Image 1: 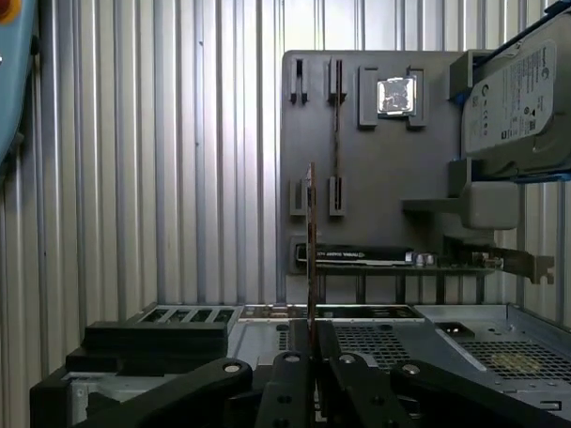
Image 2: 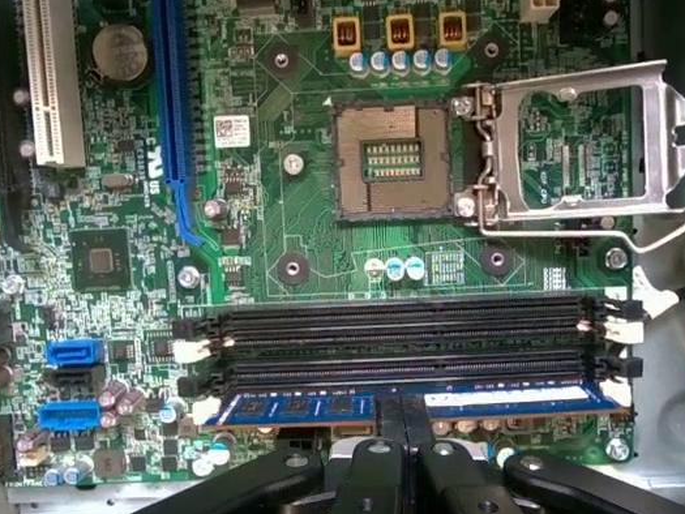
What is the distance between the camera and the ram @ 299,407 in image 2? Approximately 18 cm.
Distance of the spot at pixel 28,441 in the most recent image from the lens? Around 20 cm.
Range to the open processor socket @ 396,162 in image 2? The open processor socket @ 396,162 in image 2 sits about 18 cm away.
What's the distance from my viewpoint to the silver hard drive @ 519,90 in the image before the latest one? Estimated at 27 cm.
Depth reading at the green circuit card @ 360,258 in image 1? 28 cm or so.
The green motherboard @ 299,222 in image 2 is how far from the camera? Around 19 cm.
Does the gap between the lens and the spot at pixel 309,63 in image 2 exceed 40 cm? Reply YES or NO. NO
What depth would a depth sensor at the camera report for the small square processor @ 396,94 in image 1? 34 cm.
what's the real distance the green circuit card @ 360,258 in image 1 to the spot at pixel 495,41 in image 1 approx 26 cm
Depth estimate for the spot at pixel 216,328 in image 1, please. The camera is 23 cm from the spot at pixel 216,328 in image 1.
